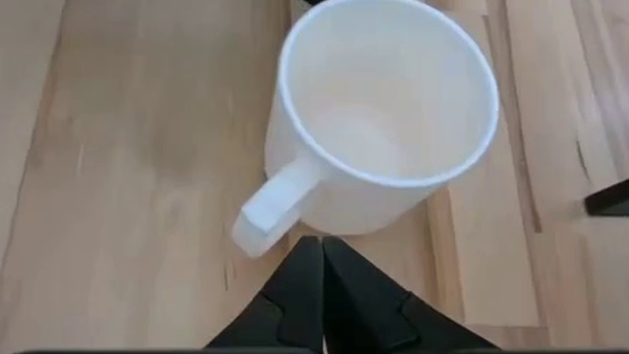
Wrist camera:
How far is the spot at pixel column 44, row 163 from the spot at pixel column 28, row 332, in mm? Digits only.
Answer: 84
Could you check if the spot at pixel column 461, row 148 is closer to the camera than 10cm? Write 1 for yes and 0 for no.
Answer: 0
